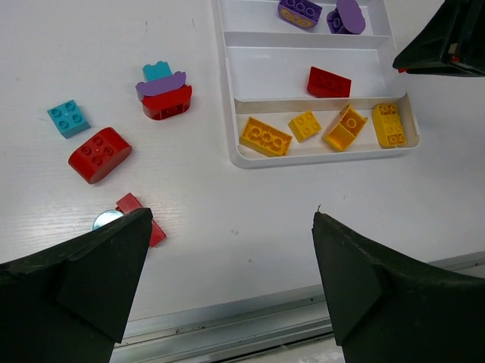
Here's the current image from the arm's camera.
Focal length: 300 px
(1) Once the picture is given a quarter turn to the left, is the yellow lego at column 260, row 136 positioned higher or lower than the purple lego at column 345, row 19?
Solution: lower
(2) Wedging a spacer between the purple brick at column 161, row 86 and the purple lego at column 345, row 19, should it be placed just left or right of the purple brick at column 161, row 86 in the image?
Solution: right
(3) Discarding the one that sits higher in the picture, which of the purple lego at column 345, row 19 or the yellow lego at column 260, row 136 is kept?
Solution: the yellow lego
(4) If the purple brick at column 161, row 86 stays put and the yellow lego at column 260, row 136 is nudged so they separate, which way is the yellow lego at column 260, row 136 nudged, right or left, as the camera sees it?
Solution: right
